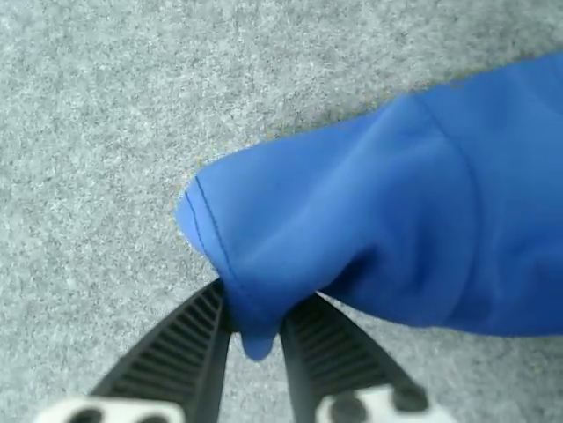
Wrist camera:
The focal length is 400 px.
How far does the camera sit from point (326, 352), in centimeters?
9.4 centimeters.
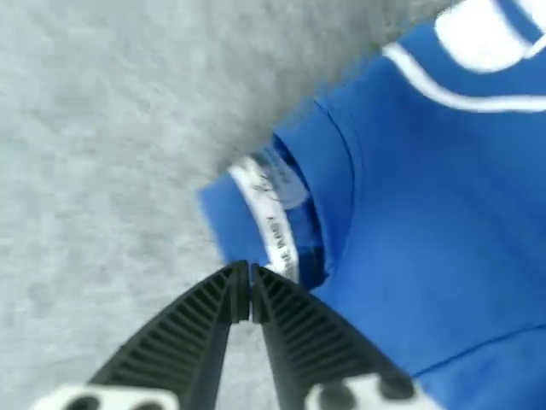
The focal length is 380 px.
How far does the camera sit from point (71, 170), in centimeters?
19.4 centimeters.
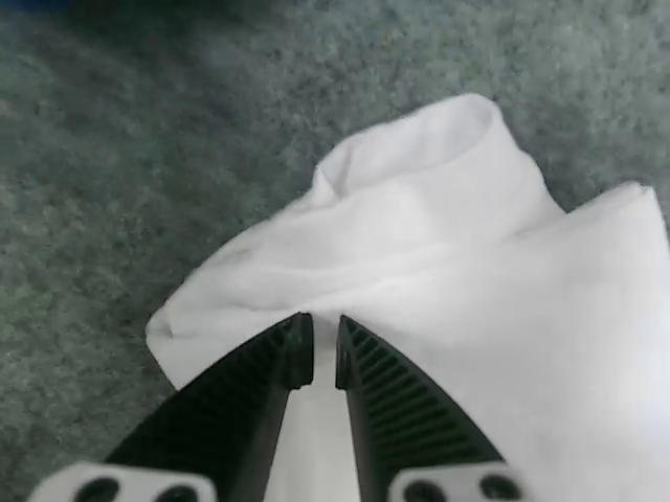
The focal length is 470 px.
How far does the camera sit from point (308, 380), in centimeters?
12.3 centimeters.
